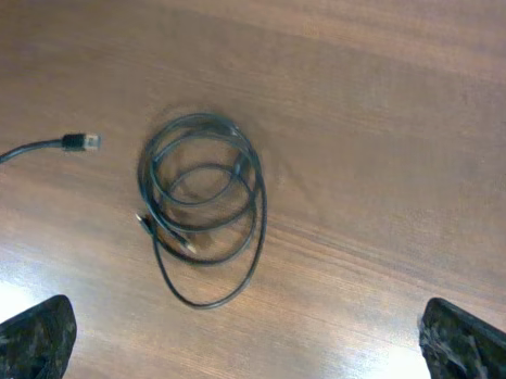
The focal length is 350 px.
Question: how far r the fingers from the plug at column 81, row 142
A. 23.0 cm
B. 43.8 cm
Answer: B

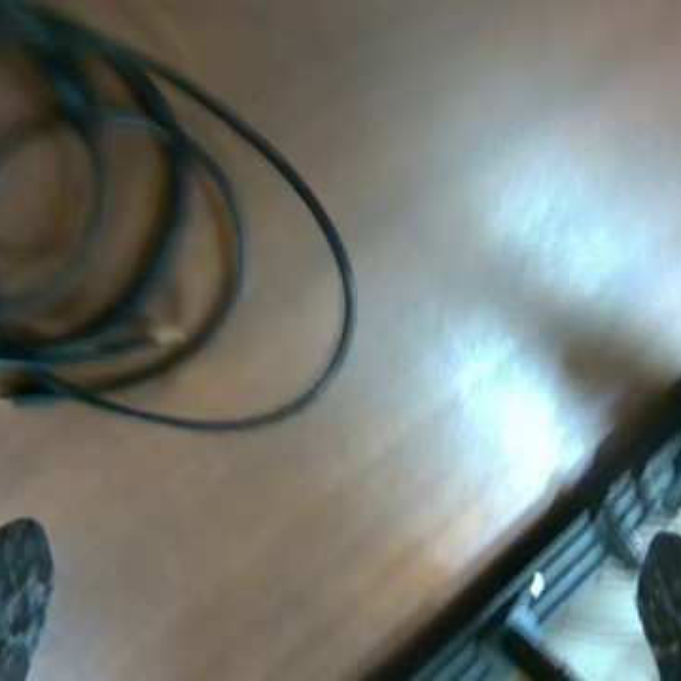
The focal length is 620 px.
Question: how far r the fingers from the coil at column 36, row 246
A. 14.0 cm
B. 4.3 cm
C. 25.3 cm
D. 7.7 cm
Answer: C

